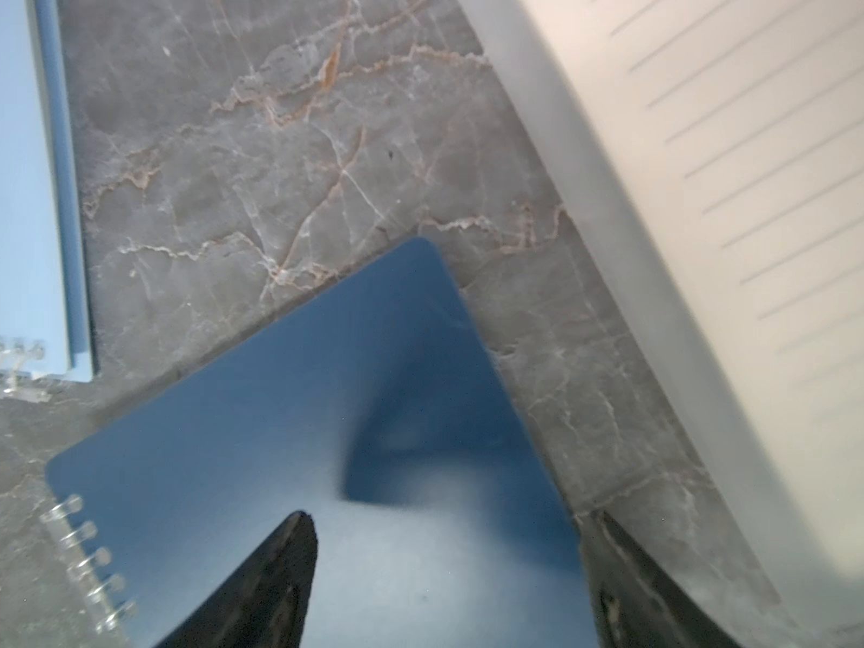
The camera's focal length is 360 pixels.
In a camera frame with z pointing forward, is the z-offset from the page near (784, 120) to the light-blue notebook near (18, 320) positive or negative?
A. negative
B. positive
Answer:
B
Pulled directly away from the camera, would the page near (784, 120) lead the way ahead of the light-blue notebook near (18, 320)?
A. yes
B. no
Answer:
B
If a person has spotted the light-blue notebook near (18, 320), is looking leftward in the picture the right advice for finding the page near (784, 120)?
A. no
B. yes
Answer:
A
